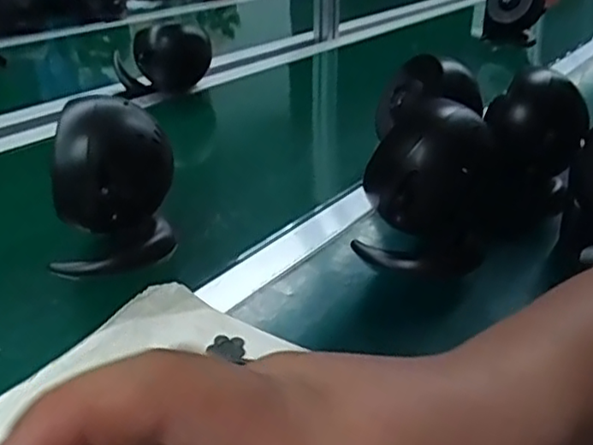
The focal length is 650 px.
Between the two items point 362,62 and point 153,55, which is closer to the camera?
point 153,55

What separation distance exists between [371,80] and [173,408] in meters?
1.28

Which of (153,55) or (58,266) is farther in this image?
(153,55)

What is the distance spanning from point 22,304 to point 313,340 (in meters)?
0.23

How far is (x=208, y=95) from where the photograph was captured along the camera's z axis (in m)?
1.07

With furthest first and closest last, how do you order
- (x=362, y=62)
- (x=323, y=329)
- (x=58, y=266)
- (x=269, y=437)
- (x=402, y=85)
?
1. (x=362, y=62)
2. (x=402, y=85)
3. (x=58, y=266)
4. (x=323, y=329)
5. (x=269, y=437)

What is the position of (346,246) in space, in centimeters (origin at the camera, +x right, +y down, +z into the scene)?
(4.5, 2.1, 58.3)

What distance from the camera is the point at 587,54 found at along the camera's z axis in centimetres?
143.4

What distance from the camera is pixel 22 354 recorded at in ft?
1.50

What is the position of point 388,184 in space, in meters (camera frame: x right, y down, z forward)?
(0.077, -0.032, 0.543)

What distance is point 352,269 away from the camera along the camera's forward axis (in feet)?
1.85

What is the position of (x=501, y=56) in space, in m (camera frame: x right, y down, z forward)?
(0.458, -0.369, 1.436)

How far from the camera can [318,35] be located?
1.34 m

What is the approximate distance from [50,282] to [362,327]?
259 mm

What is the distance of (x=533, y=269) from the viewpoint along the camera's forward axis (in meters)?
0.57

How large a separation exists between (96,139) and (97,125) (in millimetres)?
12

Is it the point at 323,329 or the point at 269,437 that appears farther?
the point at 323,329

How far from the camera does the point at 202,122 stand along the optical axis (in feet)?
3.61

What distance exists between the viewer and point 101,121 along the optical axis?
0.52 meters

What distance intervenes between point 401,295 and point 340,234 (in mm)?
80

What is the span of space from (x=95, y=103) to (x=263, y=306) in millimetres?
213

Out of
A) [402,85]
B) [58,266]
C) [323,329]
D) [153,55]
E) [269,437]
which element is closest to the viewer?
[269,437]

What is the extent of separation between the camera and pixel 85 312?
50.0 cm
